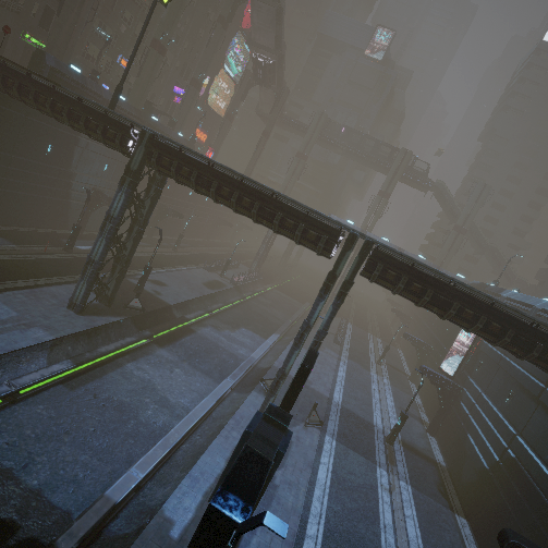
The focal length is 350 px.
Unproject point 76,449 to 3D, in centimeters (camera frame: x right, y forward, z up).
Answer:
(-806, 1513, -717)

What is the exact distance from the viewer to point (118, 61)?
43803 millimetres

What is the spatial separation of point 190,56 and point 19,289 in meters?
45.0

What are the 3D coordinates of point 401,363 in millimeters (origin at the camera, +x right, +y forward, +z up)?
(17449, 47200, -12063)

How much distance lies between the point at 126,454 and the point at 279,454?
23.6 feet

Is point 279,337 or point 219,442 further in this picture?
point 279,337

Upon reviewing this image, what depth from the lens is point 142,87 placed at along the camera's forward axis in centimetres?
4044

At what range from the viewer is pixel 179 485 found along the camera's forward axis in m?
14.3

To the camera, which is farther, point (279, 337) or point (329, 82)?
point (329, 82)

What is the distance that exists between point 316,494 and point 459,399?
17407 mm

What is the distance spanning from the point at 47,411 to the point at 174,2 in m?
42.7

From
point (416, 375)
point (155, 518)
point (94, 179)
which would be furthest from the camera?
point (416, 375)

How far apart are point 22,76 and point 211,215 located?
41.9 m

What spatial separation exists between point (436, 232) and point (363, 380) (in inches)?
1876

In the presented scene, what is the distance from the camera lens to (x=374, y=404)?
3014 cm

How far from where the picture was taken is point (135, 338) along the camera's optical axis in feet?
77.4

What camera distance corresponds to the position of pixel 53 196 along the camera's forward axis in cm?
3243

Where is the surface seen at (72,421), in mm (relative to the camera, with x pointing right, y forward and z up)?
(-8914, 16323, -6501)

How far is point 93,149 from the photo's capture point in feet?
110

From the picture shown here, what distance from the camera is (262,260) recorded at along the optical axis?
5828cm

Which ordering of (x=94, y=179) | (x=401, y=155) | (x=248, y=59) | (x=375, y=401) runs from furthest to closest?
(x=248, y=59) > (x=401, y=155) > (x=94, y=179) > (x=375, y=401)

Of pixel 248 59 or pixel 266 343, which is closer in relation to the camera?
pixel 266 343

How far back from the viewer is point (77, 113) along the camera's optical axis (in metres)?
21.0
